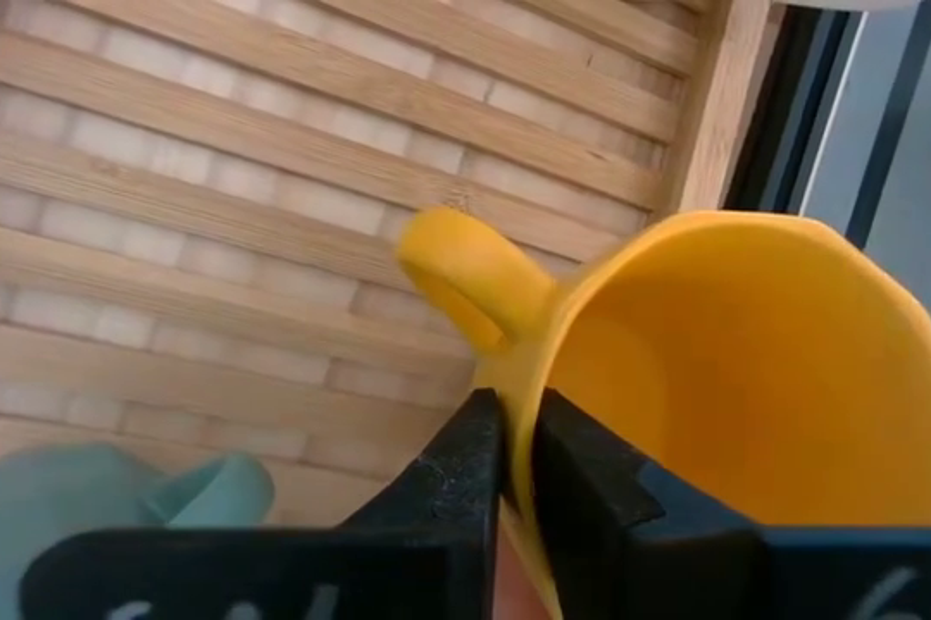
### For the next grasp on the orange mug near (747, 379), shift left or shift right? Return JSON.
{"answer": "right"}

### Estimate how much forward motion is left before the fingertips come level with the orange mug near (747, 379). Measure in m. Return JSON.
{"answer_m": 0.026}

